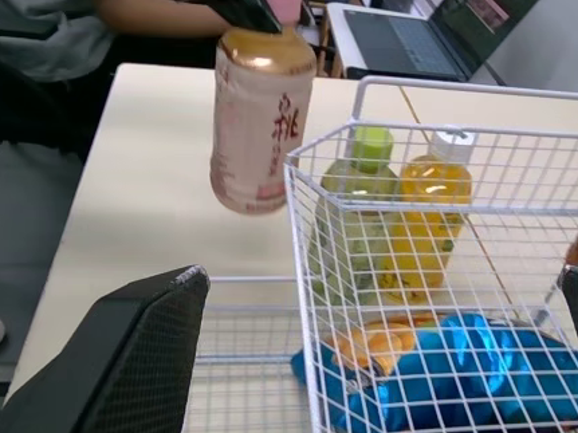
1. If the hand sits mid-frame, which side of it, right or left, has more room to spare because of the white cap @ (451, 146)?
Left
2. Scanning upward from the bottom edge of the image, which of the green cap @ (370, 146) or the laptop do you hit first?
The green cap
